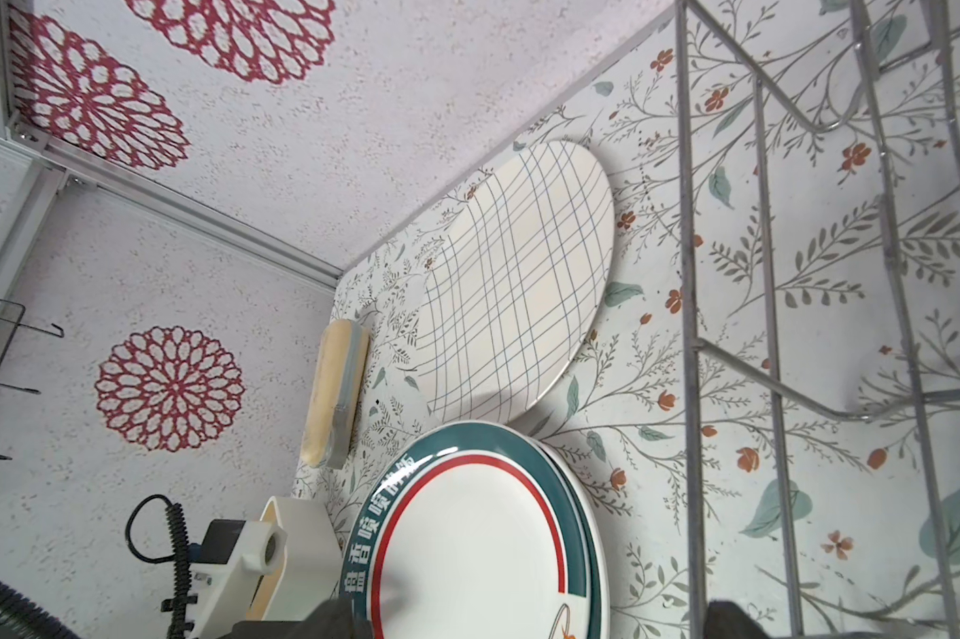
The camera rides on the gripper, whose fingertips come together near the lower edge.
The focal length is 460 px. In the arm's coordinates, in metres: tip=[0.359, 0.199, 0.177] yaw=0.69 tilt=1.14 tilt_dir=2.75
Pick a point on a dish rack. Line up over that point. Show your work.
Dish rack: pixel (918, 398)
Where the gripper would land: (814, 626)
Error right in the image ≈ 0.065 m
Error up in the image ≈ 0.074 m
Image right, in the arm's axes = (cos(yaw), sin(yaw)) = (cos(0.69), sin(0.69)) = (0.771, 0.637)
Image up, in the arm's axes = (-sin(yaw), cos(yaw)) = (-0.637, 0.771)
Move = error right × image right + error up × image up = 0.065 × (0.771, 0.637) + 0.074 × (-0.637, 0.771) = (0.003, 0.098) m
Target = tip + move = (0.359, 0.199) + (0.003, 0.098) = (0.362, 0.297) m
Distance to move = √(0.003² + 0.098²) = 0.098 m
Already lined up (within 0.02 m)? 0.098 ≥ 0.02, so no
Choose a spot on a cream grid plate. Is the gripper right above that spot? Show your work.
Cream grid plate: pixel (517, 288)
Where the gripper would land: (814, 626)
Error right in the image ≈ -0.171 m
Error up in the image ≈ 0.249 m
Image right, in the arm's axes = (cos(yaw), sin(yaw)) = (cos(0.69), sin(0.69)) = (0.771, 0.637)
Image up, in the arm's axes = (-sin(yaw), cos(yaw)) = (-0.637, 0.771)
Move = error right × image right + error up × image up = -0.171 × (0.771, 0.637) + 0.249 × (-0.637, 0.771) = (-0.290, 0.083) m
Target = tip + move = (0.359, 0.199) + (-0.290, 0.083) = (0.069, 0.282) m
Distance to move = √((-0.290)² + 0.083²) = 0.302 m
Lined up (within 0.02 m)? 0.302 ≥ 0.02, so no
